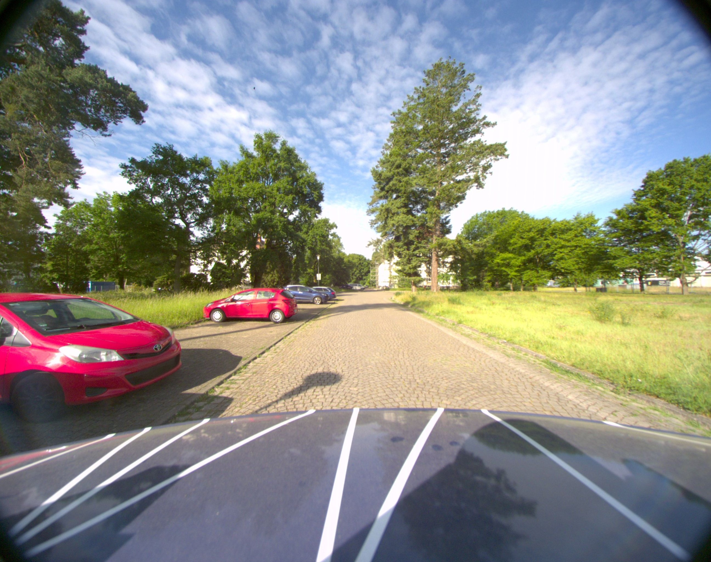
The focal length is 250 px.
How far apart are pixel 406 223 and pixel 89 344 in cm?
3033

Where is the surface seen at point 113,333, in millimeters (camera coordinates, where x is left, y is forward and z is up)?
(3769, 3870, -771)

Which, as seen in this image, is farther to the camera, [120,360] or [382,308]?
[382,308]

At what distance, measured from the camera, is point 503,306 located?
15.1 metres

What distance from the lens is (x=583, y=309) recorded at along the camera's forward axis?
1381 cm

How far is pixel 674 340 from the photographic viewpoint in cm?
665

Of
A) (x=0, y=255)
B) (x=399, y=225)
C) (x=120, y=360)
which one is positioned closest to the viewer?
(x=120, y=360)

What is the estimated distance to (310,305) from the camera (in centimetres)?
2076

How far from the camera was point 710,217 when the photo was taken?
2026 centimetres

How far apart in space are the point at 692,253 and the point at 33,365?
38.7 m

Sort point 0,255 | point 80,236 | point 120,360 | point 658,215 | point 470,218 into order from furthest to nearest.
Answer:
1. point 470,218
2. point 80,236
3. point 658,215
4. point 0,255
5. point 120,360

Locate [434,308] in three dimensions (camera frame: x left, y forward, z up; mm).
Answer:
(-4488, 14372, -1400)

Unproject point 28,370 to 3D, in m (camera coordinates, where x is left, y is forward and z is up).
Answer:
(3.77, 2.87, -1.00)

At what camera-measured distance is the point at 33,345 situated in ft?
9.97

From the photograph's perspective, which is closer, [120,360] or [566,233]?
[120,360]

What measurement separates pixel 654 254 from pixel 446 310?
2101 centimetres

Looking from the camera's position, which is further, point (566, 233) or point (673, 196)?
point (566, 233)

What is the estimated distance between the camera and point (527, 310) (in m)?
13.4

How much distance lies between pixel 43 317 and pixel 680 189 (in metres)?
35.9

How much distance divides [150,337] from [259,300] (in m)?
6.70

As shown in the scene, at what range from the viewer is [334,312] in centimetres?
1506

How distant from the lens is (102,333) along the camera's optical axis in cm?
388

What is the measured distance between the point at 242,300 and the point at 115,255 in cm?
4636
